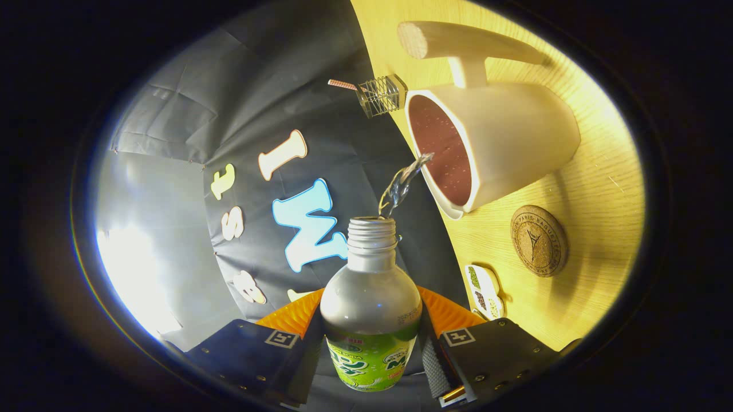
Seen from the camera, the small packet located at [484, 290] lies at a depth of 262 mm.
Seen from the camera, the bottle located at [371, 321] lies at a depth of 83 mm.
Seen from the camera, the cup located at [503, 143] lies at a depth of 52 mm.
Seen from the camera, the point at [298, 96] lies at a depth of 629 mm.
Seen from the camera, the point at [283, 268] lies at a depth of 683 mm.
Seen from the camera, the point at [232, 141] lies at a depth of 799 mm.
